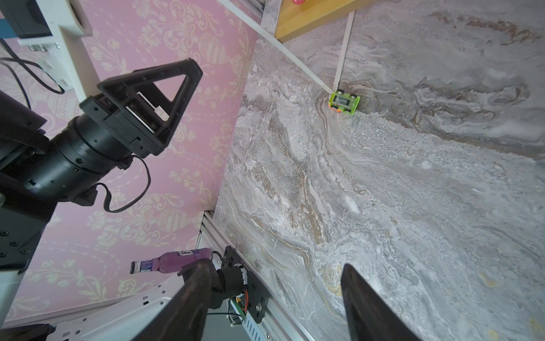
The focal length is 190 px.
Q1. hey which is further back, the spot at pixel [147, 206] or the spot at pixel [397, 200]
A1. Out of the spot at pixel [147, 206] and the spot at pixel [397, 200], the one further from the camera is the spot at pixel [147, 206].

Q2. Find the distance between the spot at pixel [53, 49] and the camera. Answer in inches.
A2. The spot at pixel [53, 49] has a depth from the camera of 6.7 inches.

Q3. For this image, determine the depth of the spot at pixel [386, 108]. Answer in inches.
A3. In camera coordinates, the spot at pixel [386, 108] has a depth of 11.9 inches.

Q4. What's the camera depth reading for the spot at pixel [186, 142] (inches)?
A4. The spot at pixel [186, 142] has a depth from the camera of 25.2 inches.

